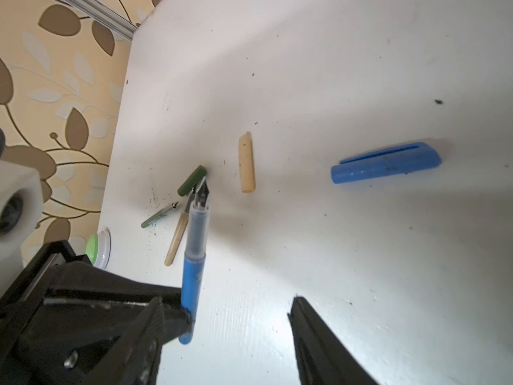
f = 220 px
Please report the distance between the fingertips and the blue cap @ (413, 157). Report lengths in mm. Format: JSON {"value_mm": 134}
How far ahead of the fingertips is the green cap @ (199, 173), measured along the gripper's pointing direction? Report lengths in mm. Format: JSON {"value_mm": 199}
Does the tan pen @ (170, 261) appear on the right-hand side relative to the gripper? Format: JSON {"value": false}
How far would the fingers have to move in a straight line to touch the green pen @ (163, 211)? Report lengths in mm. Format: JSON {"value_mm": 260}
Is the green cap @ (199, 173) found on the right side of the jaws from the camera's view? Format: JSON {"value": false}
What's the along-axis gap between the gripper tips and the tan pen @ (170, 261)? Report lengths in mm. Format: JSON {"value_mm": 171}
